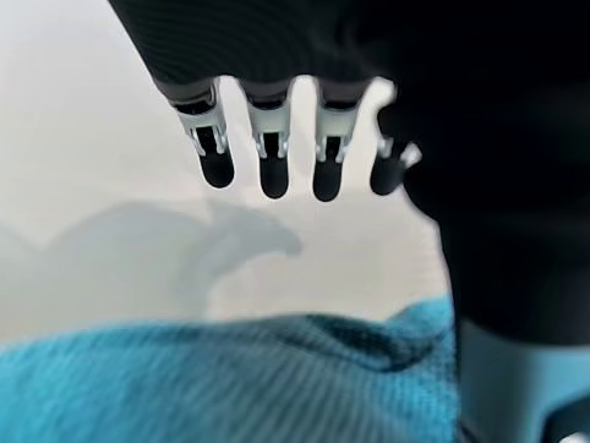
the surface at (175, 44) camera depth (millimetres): 85
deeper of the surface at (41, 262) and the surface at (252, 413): surface at (41, 262)
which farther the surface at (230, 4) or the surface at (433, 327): surface at (433, 327)
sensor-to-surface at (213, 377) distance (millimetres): 89
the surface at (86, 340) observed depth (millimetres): 104
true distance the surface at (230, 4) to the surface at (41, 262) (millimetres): 113
